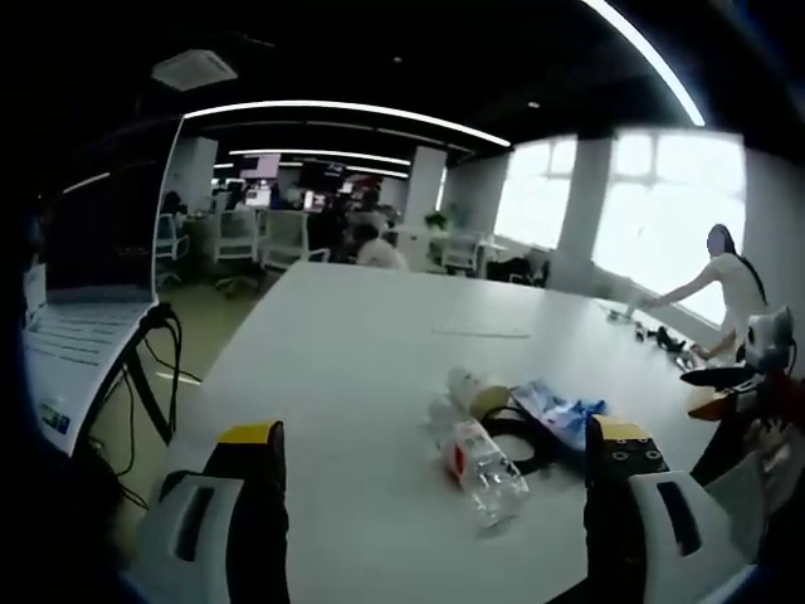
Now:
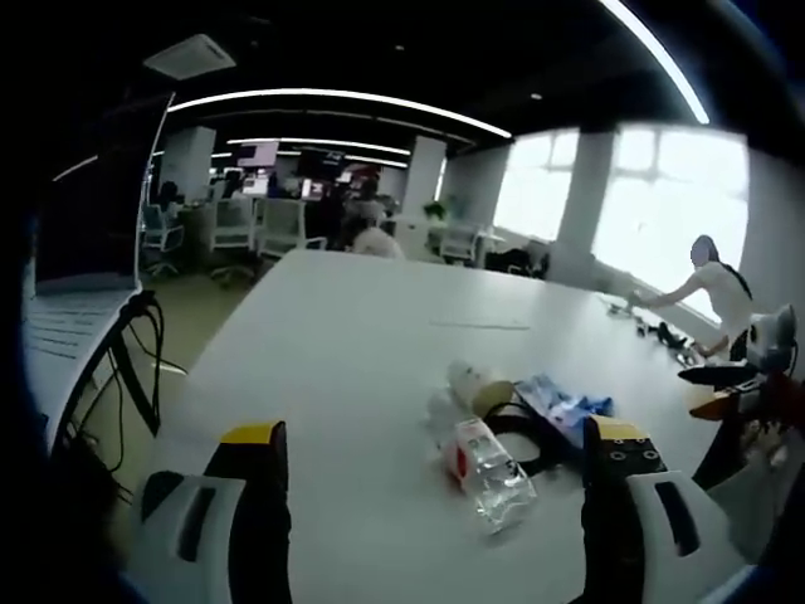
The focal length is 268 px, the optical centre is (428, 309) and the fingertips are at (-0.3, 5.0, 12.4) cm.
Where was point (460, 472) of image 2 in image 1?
[458, 469]
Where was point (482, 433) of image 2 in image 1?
[478, 433]
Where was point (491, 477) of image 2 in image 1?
[486, 473]
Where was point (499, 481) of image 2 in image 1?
[493, 476]
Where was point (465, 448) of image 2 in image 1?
[462, 447]
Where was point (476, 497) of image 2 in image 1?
[473, 493]
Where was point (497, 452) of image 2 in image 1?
[491, 450]
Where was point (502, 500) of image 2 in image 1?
[498, 494]
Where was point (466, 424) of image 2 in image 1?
[463, 425]
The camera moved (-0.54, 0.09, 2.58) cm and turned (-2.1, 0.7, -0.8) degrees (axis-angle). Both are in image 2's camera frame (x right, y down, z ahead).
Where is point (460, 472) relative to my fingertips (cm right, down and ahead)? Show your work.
In image 1: (458, 469)
Lens distortion: large, but it has little effect on this depth
Corrected for the turn = (458, 469) rotated by (2.1, -0.7, 0.8) degrees = (452, 456)
Parallax in y = 456 - 472 = -16 px
Pixels from centre = 456 - 309 = 147 px
Depth = (focal length * move down - pixels from centre * move ahead) / parallax = (268 * 0.09 - 147 * 2.58) / (-16) = (24.12 - 379.26) / (-16) = -355.14 / (-16) = 22.2 cm
Right of the camera ≈ 3.1 cm
Down from the camera ≈ 15.6 cm
Offset = (right, down, depth) - fingertips = (3.1, 15.6, 22.2) - (-0.3, 5.0, 12.4) = (3.4, 10.6, 9.8) cm
Between the fingers? no
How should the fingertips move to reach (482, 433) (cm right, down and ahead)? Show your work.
In image 1: (478, 433)
Lens distortion: small
Corrected for the turn = (478, 433) rotated by (2.1, -0.7, 0.8) degrees = (472, 422)
Parallax in y = 422 - 433 = -11 px
Pixels from centre = 422 - 309 = 113 px
Depth = (focal length * move down - pixels from centre * move ahead) / parallax = (268 * 0.09 - 113 * 2.58) / (-11) = (24.12 - 291.54) / (-11) = -267.42 / (-11) = 24.3 cm
Right of the camera ≈ 5.4 cm
Down from the camera ≈ 12.3 cm
Offset = (right, down, depth) - fingertips = (5.4, 12.3, 24.3) - (-0.3, 5.0, 12.4) = (5.7, 7.3, 11.9) cm
Between the fingers? no
